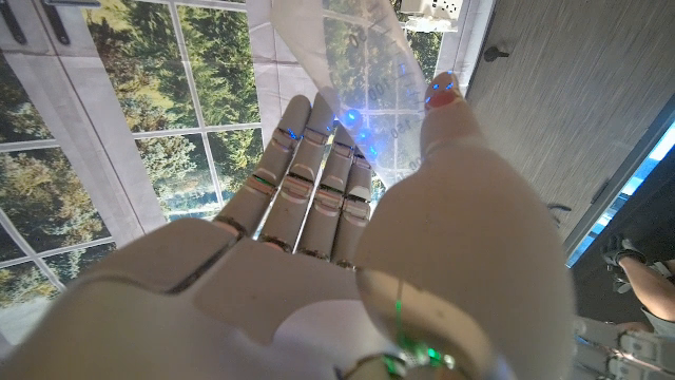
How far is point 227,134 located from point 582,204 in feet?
5.881

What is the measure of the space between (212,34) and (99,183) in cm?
33.1

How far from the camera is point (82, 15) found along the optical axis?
340 mm

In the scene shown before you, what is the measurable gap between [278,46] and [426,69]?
0.442m

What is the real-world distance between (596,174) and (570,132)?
0.802 feet

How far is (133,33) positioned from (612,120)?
1863 millimetres

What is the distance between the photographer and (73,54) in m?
0.353

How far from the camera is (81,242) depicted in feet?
1.557

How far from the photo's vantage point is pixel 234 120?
1.645ft

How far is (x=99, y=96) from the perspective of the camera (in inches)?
15.28

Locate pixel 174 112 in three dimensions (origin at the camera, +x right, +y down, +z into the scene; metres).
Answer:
(-0.316, -0.150, 0.445)

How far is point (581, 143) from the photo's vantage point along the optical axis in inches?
50.41

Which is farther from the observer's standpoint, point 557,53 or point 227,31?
point 557,53

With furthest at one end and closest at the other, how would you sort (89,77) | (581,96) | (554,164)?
(554,164) > (581,96) > (89,77)

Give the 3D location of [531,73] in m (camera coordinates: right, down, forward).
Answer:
(1.132, -0.692, 1.411)

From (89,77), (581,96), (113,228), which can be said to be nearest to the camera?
(89,77)

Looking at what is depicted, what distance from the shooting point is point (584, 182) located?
1.292m

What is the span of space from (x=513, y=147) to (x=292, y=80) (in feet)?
5.290

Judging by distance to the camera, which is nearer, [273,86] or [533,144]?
[273,86]

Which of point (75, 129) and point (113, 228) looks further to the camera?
point (113, 228)

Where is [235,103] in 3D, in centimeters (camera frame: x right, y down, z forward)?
(-21.9, -18.1, 48.7)

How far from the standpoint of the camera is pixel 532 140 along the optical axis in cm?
146.0

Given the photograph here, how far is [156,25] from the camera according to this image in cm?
38.2
